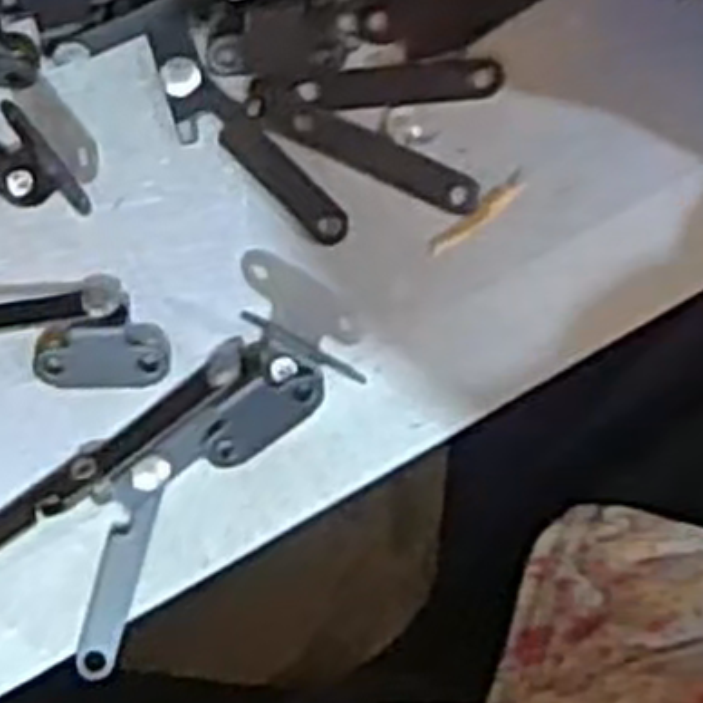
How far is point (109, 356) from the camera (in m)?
0.307
